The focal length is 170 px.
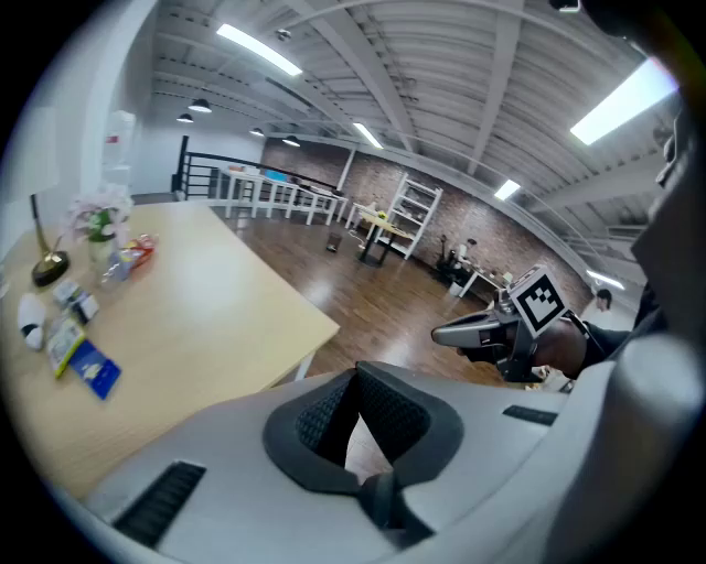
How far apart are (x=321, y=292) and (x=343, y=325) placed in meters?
0.48

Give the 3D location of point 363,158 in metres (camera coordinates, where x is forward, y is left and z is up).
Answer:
(4.421, -0.269, 3.725)

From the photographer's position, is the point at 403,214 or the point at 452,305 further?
the point at 403,214

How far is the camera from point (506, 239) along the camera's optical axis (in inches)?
129.24

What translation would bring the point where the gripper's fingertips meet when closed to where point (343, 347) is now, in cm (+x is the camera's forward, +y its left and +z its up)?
(120.7, 9.9, -50.9)

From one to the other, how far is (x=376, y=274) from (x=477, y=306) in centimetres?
296.3

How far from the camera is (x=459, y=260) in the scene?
3.83 metres

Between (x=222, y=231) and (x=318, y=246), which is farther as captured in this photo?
(x=318, y=246)

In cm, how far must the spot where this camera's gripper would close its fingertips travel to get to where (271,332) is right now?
27.1

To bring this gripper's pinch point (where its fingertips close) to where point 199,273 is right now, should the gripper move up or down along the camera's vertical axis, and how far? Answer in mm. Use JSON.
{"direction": "up", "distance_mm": 69}

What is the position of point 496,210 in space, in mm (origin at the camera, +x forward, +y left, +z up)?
(3241, -3553, 1726)

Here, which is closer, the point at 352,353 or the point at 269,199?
the point at 352,353

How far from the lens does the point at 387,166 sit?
419.0 cm

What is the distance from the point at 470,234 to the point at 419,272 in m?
1.72

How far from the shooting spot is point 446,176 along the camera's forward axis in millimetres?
3549

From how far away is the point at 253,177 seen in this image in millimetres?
2306

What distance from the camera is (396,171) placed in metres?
4.12

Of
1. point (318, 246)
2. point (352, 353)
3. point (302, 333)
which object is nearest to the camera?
point (302, 333)

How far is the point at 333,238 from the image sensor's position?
2.90 meters

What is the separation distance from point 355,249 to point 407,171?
278.6 cm

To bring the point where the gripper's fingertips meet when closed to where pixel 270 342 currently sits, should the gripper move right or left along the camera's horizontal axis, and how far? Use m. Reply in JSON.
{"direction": "left", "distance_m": 0.169}

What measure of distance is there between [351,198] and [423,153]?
2456 mm

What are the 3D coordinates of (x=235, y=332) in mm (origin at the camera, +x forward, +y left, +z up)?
(271, 227, -100)

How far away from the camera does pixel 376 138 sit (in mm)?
3120

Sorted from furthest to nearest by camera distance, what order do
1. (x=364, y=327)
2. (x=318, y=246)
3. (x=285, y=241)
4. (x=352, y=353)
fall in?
(x=318, y=246), (x=285, y=241), (x=364, y=327), (x=352, y=353)

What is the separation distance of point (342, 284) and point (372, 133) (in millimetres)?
3405

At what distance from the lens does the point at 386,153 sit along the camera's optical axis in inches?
158.07
